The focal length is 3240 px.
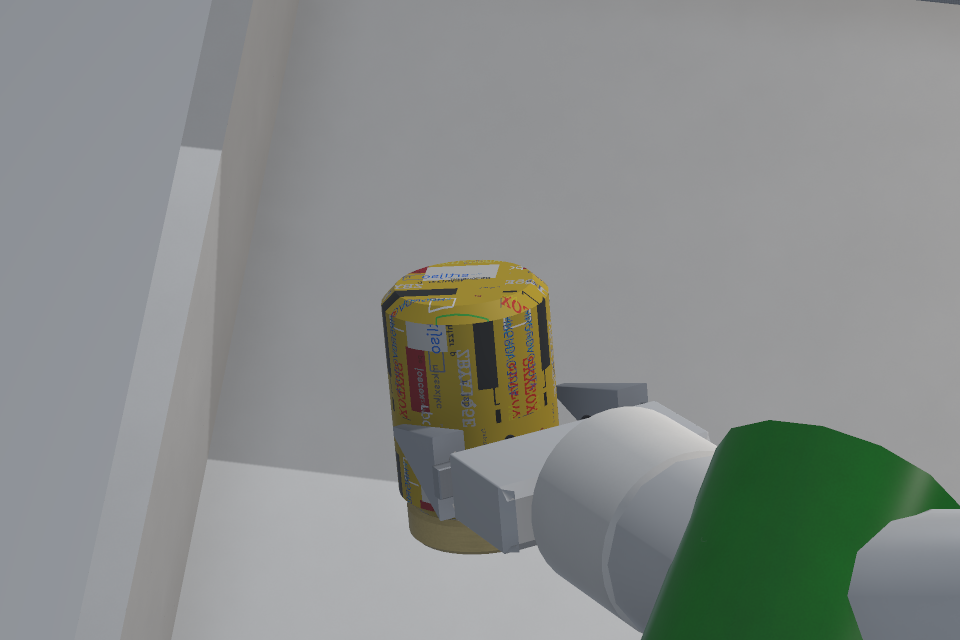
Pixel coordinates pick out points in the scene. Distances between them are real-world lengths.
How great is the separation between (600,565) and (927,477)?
132 millimetres

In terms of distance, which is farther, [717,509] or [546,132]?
[546,132]

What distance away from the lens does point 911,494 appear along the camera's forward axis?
1.10m

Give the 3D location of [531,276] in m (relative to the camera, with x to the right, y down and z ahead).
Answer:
(0.021, -0.018, 1.323)

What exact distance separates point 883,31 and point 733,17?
0.08 meters

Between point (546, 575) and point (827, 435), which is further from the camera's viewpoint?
point (546, 575)

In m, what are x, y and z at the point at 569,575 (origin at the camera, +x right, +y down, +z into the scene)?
(0.033, 0.095, 1.210)

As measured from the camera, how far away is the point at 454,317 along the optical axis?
1294 mm

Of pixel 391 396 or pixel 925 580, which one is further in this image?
pixel 391 396

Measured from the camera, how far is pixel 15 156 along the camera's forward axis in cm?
278.9

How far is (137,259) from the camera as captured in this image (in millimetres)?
2739

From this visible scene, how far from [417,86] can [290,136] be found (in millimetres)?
72

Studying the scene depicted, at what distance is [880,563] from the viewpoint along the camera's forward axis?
42.70 inches

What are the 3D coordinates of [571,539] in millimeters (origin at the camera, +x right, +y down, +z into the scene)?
(34, 81, 1193)

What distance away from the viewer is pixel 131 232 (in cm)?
275.1

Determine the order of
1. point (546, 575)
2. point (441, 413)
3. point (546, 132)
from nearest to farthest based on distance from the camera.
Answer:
point (441, 413) → point (546, 575) → point (546, 132)

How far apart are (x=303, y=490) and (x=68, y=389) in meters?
1.12

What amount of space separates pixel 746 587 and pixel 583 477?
0.410 ft

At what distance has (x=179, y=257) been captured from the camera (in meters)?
1.51

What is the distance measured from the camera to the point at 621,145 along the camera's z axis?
5.522 feet

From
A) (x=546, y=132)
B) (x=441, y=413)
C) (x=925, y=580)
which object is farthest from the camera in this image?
(x=546, y=132)

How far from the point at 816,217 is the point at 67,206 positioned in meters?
1.22

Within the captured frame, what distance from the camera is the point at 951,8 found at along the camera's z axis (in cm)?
171.8
